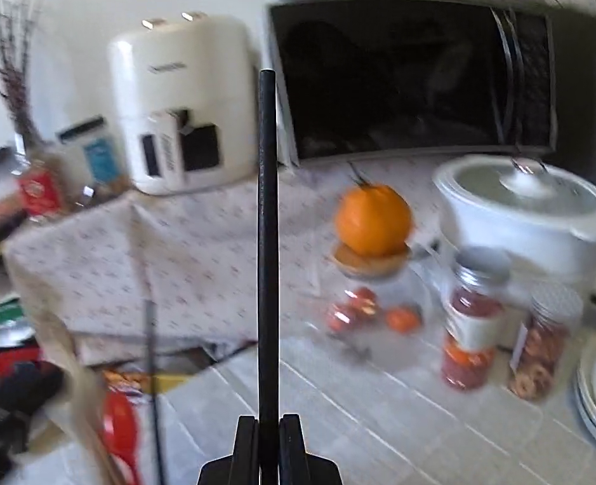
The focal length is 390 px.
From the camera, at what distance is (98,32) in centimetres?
70.9

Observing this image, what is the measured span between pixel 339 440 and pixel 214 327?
37.1 centimetres

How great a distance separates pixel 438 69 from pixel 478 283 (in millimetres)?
354

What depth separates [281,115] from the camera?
533mm

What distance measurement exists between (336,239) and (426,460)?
1.347 ft

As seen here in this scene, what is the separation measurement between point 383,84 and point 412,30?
97mm

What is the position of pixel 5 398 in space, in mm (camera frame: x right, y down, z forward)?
(-147, 70, 145)

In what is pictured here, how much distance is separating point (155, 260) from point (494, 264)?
52.9 centimetres

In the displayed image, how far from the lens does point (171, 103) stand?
55.3 centimetres

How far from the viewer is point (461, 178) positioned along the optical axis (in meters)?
0.45

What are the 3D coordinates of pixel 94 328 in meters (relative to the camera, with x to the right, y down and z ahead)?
(-0.386, 0.150, 0.661)

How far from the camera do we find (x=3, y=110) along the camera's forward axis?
74.2 centimetres

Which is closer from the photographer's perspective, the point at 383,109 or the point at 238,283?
the point at 383,109

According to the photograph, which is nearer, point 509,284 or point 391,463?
point 391,463

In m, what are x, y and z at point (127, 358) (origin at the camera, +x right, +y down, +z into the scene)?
(-0.328, 0.213, 0.680)

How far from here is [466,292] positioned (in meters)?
0.34

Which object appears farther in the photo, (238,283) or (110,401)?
(238,283)

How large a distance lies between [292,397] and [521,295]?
26.5 centimetres

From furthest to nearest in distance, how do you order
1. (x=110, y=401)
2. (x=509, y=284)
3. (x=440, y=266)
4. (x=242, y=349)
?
(x=242, y=349)
(x=440, y=266)
(x=509, y=284)
(x=110, y=401)

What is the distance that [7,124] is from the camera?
76.0 centimetres

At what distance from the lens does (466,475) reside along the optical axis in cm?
28.4

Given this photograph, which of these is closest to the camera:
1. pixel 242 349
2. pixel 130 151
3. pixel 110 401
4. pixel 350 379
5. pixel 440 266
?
pixel 110 401

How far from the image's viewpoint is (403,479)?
11.49 inches
